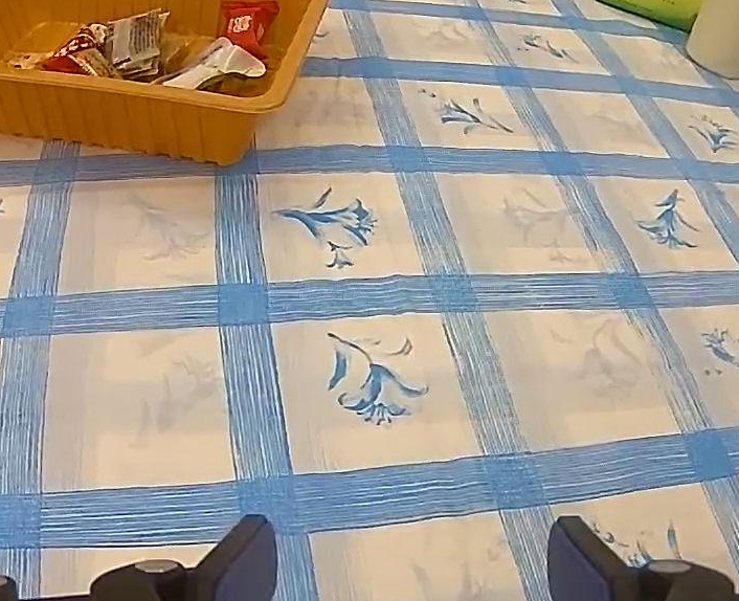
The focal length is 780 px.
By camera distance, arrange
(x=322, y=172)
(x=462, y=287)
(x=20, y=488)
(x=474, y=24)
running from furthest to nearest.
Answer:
1. (x=474, y=24)
2. (x=322, y=172)
3. (x=462, y=287)
4. (x=20, y=488)

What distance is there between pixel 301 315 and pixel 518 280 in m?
0.127

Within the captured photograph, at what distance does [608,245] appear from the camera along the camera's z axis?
472 millimetres

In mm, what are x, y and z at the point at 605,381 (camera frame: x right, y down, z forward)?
(123, 42, 394)

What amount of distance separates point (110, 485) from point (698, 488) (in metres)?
0.278

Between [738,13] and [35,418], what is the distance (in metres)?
0.666

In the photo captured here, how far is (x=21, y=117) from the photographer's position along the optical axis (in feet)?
1.483

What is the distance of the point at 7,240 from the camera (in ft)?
1.340

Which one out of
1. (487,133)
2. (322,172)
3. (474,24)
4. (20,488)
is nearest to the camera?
(20,488)

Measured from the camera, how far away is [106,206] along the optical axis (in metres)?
0.437

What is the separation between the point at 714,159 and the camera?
1.862 ft

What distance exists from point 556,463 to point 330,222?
190 mm

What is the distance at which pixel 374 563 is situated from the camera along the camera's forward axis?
0.310 m

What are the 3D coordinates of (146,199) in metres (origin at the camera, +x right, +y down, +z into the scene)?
(-0.131, -0.060, 0.444)

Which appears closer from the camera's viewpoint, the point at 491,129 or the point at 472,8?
the point at 491,129

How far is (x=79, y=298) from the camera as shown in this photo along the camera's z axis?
0.387 m

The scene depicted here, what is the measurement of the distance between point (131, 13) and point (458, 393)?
1.350ft

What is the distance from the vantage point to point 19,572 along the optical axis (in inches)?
11.19

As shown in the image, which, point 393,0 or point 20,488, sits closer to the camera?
point 20,488

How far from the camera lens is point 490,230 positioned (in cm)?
46.5

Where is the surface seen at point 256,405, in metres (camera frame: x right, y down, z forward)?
(-0.052, 0.048, 0.357)

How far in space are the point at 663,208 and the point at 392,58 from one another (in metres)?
0.241

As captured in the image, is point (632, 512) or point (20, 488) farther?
point (632, 512)
